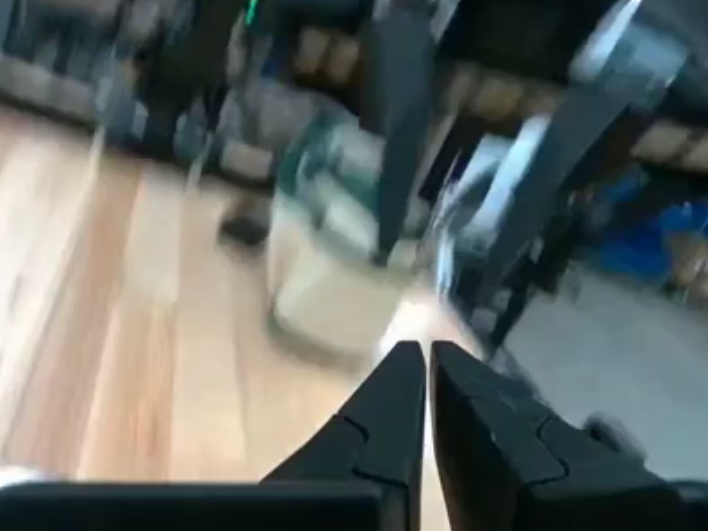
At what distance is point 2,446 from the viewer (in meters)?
0.275

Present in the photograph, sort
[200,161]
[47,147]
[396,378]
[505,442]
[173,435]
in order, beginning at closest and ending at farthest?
[505,442]
[396,378]
[173,435]
[47,147]
[200,161]

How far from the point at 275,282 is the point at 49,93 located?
409 millimetres

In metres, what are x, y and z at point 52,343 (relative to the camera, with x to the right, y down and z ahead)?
(-0.179, 0.046, 0.349)

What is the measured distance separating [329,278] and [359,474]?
1.222 ft

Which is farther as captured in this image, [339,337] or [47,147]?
[47,147]

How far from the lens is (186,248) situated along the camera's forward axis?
0.528 metres

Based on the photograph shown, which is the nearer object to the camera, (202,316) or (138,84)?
(202,316)

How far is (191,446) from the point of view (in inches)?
12.75

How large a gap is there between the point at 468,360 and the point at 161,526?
0.066 meters

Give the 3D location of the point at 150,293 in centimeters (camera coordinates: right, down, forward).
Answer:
(-15.3, 2.1, 44.1)

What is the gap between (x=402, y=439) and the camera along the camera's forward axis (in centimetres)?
6.8

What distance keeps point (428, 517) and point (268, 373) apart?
0.481ft

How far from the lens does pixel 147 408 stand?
33.4 centimetres

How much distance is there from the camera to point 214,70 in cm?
61.3

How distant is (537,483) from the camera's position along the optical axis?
0.057 m

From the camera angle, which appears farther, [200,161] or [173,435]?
[200,161]

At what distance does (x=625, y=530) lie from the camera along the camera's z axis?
38 millimetres

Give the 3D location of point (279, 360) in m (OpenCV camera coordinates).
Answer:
(-0.055, 0.071, 0.434)

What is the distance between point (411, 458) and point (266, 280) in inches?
18.93

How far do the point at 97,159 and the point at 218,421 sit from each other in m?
0.385

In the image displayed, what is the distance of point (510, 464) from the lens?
0.061 metres

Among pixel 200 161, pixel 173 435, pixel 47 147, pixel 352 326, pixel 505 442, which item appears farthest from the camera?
pixel 200 161
